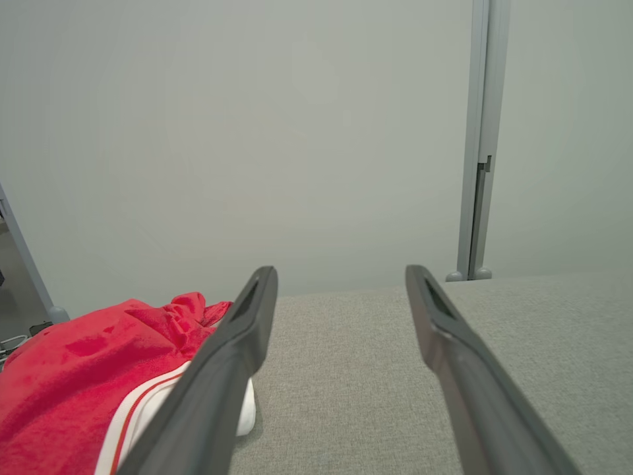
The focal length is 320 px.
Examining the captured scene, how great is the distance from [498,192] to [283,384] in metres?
0.619

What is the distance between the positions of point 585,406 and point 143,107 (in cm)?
78.2

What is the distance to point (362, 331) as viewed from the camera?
0.358m

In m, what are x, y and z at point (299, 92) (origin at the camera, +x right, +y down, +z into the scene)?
(-0.031, -0.274, 0.626)

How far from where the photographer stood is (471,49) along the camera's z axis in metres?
0.585

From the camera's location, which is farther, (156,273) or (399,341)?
(156,273)

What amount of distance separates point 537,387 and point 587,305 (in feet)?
0.572

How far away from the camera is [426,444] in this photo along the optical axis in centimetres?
21.7

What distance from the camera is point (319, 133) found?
2.126 ft

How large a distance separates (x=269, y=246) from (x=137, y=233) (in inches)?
11.21

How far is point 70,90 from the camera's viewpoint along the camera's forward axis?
640 mm

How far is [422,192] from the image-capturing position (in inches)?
26.64

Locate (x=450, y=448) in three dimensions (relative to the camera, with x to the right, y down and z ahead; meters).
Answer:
(0.093, 0.148, 0.208)

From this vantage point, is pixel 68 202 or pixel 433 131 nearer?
pixel 433 131

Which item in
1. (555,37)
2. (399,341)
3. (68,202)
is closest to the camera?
(399,341)

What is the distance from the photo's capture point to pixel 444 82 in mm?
606

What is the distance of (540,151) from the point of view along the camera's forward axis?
0.638m

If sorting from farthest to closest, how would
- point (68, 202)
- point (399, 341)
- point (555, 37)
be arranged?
1. point (68, 202)
2. point (555, 37)
3. point (399, 341)

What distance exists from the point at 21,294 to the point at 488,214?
1.959 metres

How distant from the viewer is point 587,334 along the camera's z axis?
29.4 centimetres

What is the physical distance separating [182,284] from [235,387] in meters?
0.762

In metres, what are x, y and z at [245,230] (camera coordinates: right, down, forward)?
(-0.152, -0.015, 0.722)

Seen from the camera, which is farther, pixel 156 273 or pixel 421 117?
pixel 156 273
